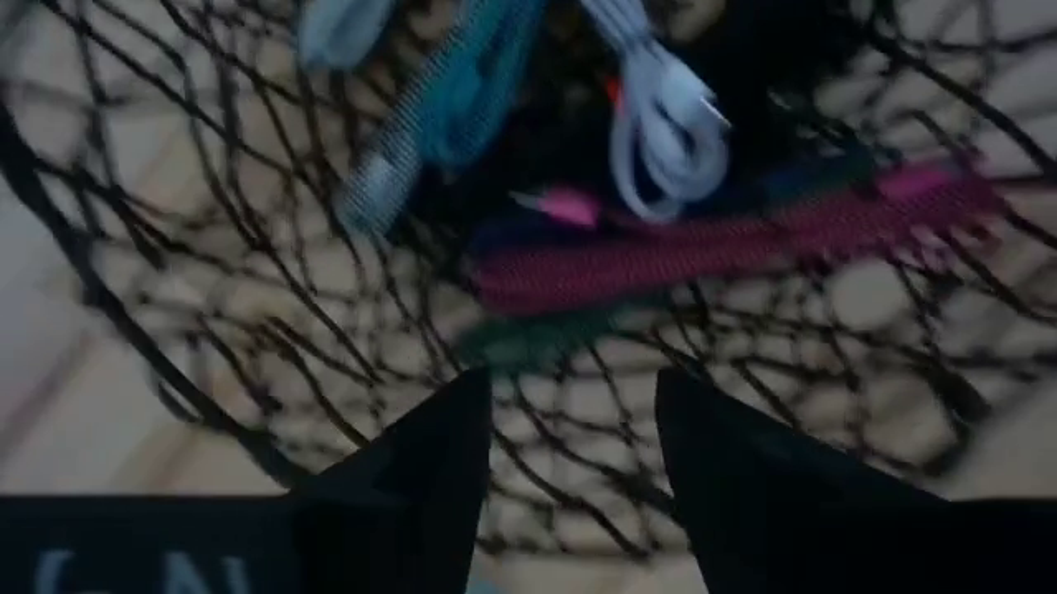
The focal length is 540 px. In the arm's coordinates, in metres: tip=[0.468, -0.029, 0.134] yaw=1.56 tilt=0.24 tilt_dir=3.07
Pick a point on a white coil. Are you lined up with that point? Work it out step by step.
White coil: pixel (663, 141)
Where the gripper would land: (557, 326)
Gap right in the picture ~ 0.034 m
Gap up in the picture ~ 0.065 m
Picture right, in the arm's axes = (cos(yaw), sin(yaw)) = (cos(1.56), sin(1.56)) = (0.011, 1.000)
Picture up, in the arm's axes = (-sin(yaw), cos(yaw)) = (-1.000, 0.011)
Move = gap right * picture right + gap up * picture up = 0.034 * (0.011, 1.000) + 0.065 * (-1.000, 0.011) = (-0.065, 0.035) m
Goal = tip + move = (0.468, -0.029) + (-0.065, 0.035) = (0.403, 0.006) m
Distance to move = sqrt((-0.065)**2 + 0.035**2) = 0.074 m
Lined up (within 0.02 m)? 0.074 >= 0.02, so no
